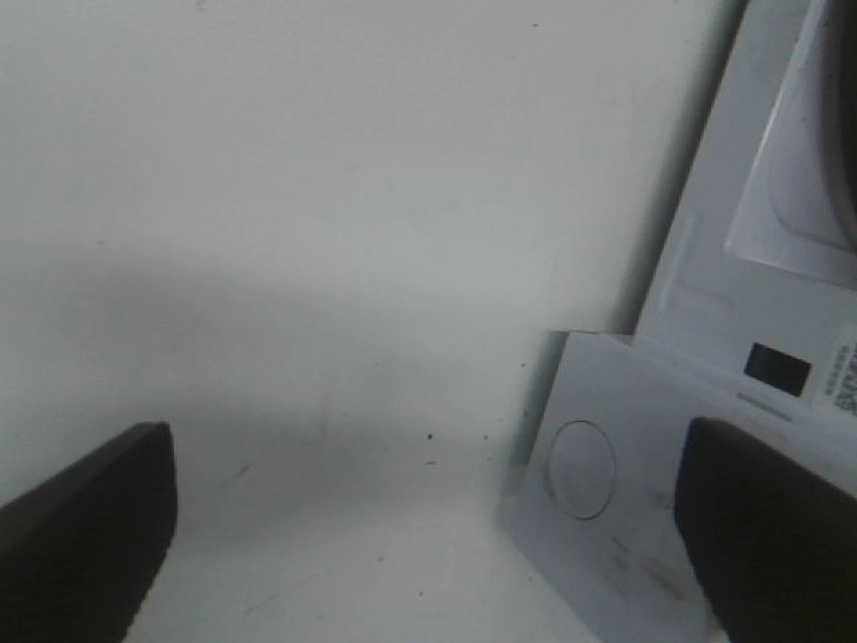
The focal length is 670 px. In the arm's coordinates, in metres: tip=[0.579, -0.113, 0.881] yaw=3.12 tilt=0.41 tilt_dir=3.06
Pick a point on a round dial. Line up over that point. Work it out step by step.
Round dial: at (584, 469)
Going straight down, the gripper lands at: (270, 251)
Error right in the picture ≈ 0.103 m
Error up in the picture ≈ -0.084 m
Picture right, in the arm's axes = (cos(yaw), sin(yaw)) = (cos(3.12), sin(3.12)) = (-1.000, 0.022)
Picture up, in the arm's axes = (-sin(yaw), cos(yaw)) = (-0.022, -1.000)
Move = error right × picture right + error up × picture up = 0.103 × (-1.000, 0.022) + (-0.084) × (-0.022, -1.000) = (-0.101, 0.086) m
Goal = tip + move = (0.579, -0.113) + (-0.101, 0.086) = (0.478, -0.027) m
Distance to move = √((-0.101)² + 0.086²) = 0.133 m
Lined up before the move (within 0.02 m)? 0.133 ≥ 0.02, so no
